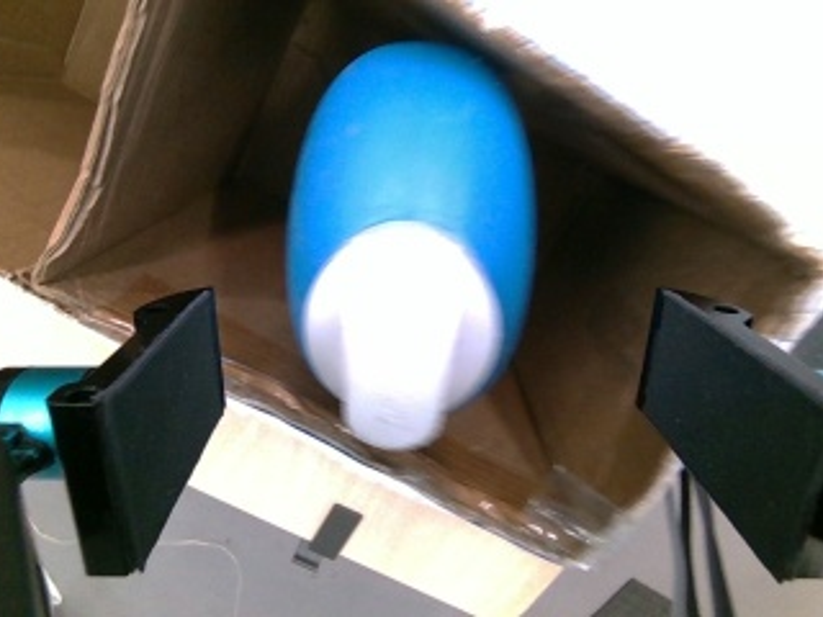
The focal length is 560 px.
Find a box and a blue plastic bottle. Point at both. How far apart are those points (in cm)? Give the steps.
Box: at (70, 134), depth ≈ 21.4 cm
Blue plastic bottle: at (412, 214), depth ≈ 10.1 cm
Gap across the image ≈ 13.6 cm
Depth gap = 21.4 - 10.1 = 11.3 cm
Distance = √(gap across the image² + depth gap²) = √(13.6² + 11.3²) = 17.7 cm
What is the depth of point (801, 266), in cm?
11.9
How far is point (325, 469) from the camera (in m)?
0.359
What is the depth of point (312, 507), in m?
0.372
